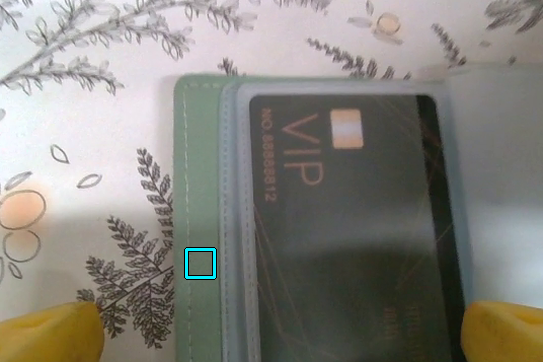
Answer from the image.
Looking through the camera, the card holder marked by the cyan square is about 0.102 metres away.
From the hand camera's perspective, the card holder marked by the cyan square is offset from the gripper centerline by 0.006 metres up.
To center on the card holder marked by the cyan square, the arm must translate left.
